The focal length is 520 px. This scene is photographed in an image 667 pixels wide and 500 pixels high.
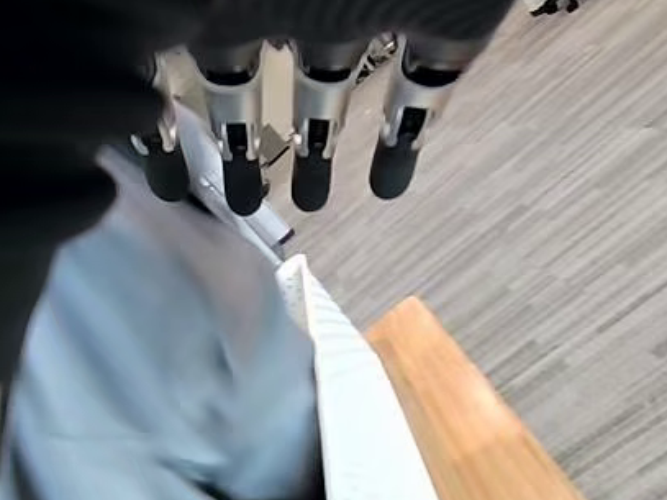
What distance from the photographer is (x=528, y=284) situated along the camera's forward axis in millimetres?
1331

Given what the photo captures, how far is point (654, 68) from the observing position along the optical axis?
1.696 metres

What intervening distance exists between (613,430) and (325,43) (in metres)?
1.007

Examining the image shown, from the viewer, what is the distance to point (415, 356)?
514 millimetres

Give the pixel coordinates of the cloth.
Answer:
(154,395)

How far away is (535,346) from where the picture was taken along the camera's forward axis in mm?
1167

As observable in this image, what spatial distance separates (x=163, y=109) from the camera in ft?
0.209

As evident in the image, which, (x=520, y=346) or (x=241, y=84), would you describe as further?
(x=520, y=346)

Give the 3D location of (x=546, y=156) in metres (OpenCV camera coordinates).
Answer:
(0.648, -0.286, 1.733)

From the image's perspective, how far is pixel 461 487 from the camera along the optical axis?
0.364 m

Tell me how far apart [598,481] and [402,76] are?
0.931 meters

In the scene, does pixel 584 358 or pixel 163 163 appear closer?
pixel 163 163

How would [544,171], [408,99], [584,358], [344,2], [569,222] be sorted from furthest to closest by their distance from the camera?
1. [544,171]
2. [569,222]
3. [584,358]
4. [408,99]
5. [344,2]

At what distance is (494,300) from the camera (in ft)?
4.494

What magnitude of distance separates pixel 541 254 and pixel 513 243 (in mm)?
122

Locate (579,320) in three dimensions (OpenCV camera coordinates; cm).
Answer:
(49.7, 14.7, 114.2)

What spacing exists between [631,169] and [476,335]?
562 millimetres

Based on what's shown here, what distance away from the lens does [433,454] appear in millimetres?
405
